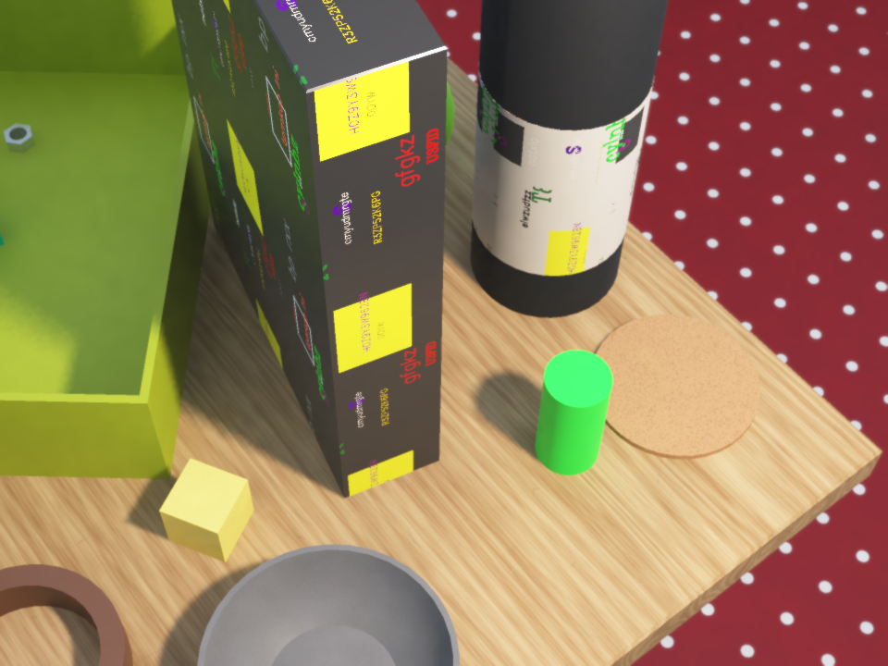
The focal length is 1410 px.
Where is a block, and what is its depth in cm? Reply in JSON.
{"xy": [207, 510], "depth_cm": 69.8}
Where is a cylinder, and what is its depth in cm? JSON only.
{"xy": [573, 412], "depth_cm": 69.8}
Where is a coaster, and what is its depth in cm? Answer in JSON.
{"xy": [679, 387], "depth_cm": 77.7}
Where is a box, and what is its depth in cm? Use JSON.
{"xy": [333, 207], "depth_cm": 55.1}
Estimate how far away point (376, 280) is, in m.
0.601
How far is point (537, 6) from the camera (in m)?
0.624
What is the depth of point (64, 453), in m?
0.725
